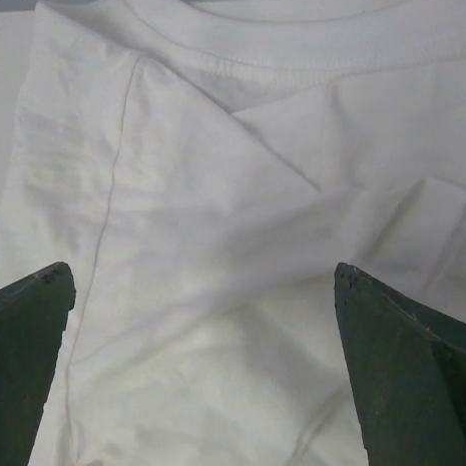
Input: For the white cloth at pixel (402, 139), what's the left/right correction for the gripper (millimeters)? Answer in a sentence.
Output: The lateral offset of the white cloth from the gripper fingertips is 76 millimetres right.
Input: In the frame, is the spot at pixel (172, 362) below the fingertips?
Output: Yes.
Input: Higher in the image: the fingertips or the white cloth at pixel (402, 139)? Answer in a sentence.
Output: In the image, the white cloth at pixel (402, 139) appears higher than the fingertips.
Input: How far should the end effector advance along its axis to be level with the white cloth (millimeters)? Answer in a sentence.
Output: To be level with the white cloth, the gripper must still advance 46 millimetres.
